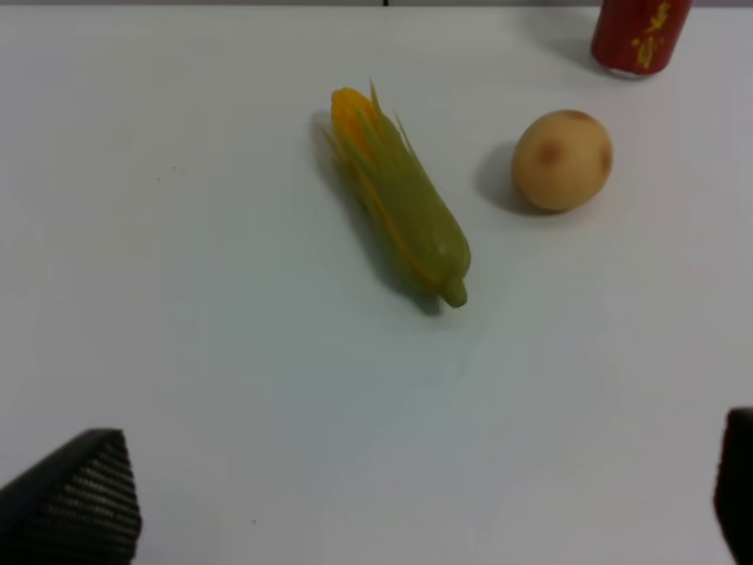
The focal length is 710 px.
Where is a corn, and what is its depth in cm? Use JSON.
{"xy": [400, 200], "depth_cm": 43.8}
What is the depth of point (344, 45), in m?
0.612
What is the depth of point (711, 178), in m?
0.505
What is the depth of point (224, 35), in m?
0.622
